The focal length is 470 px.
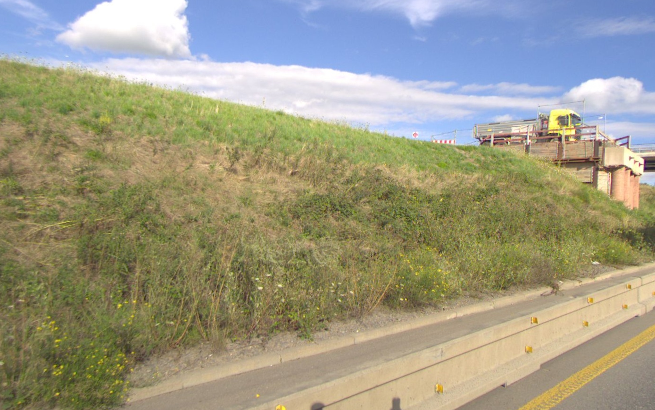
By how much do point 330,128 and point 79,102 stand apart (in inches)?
504

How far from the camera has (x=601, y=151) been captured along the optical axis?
34937 mm

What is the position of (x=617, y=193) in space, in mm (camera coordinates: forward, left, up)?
(34264, -20539, 752)

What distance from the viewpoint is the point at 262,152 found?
14.7 m

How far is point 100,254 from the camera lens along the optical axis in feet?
22.1

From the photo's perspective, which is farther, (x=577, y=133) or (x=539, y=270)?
(x=577, y=133)

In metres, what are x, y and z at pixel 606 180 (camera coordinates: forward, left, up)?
(34.76, -20.02, 1.69)

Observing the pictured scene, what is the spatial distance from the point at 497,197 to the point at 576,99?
24.3m

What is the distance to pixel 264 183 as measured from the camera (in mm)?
13817

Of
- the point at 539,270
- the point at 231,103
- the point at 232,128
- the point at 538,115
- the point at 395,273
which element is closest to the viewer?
the point at 395,273

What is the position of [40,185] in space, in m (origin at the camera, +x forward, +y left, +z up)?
(8.69, 5.49, 0.35)

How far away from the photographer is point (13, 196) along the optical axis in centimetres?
842

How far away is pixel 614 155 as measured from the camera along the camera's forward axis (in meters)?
34.3

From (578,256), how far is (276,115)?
14.2m

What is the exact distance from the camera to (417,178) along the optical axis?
71.3 feet

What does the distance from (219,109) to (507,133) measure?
30497 mm

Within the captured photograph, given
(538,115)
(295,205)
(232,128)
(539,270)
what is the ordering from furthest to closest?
(538,115) → (232,128) → (295,205) → (539,270)

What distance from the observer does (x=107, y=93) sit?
51.1 feet

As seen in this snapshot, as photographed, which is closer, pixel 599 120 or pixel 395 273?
pixel 395 273

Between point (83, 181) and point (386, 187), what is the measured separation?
9305mm

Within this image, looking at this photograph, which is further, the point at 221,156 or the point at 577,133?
the point at 577,133

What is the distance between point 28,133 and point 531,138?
36.8 meters

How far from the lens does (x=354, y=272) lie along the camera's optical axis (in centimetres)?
711
